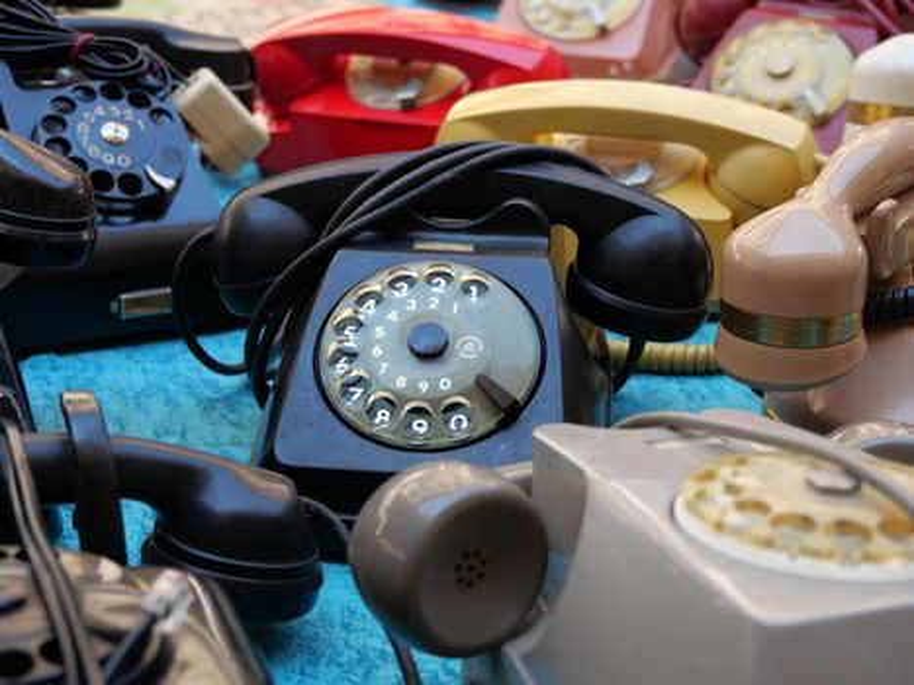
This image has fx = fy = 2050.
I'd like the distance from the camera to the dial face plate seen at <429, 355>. 91.5 cm
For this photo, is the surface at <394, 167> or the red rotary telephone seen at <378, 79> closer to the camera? the surface at <394, 167>
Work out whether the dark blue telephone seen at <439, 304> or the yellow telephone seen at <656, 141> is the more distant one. the yellow telephone
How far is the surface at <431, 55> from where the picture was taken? 136.2 cm
